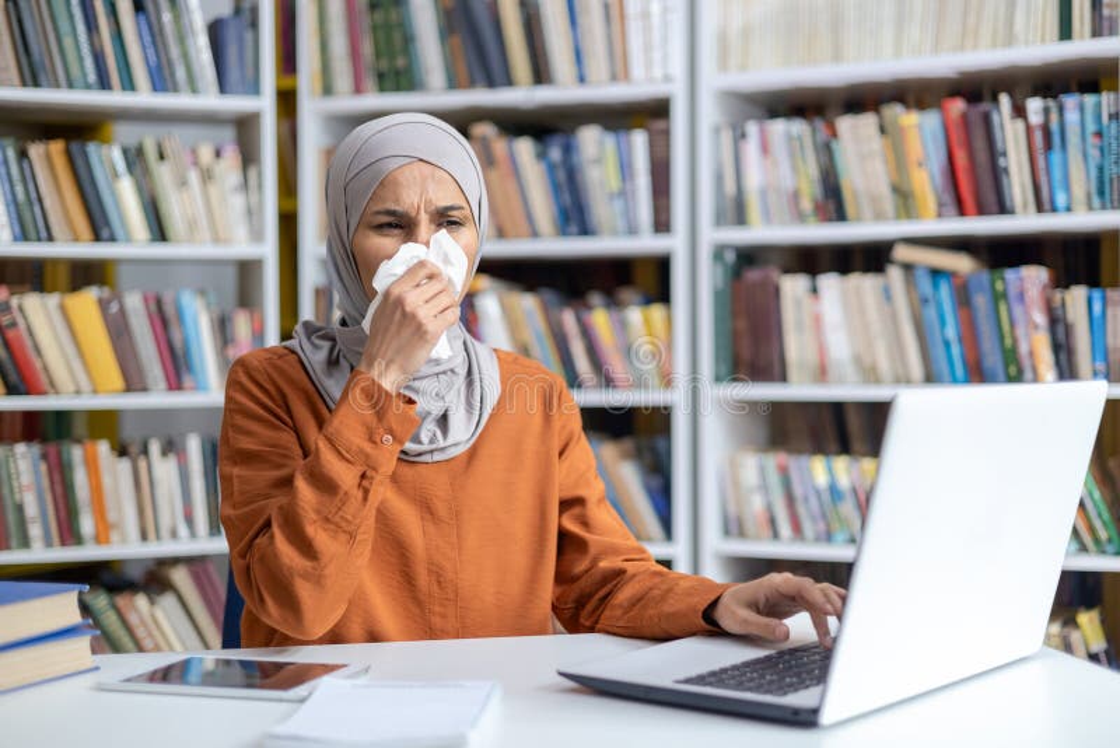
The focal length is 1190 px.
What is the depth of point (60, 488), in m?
2.729
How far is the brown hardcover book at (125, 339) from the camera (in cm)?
276.8
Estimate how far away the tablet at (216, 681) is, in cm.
109.0
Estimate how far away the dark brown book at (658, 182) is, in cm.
274.6
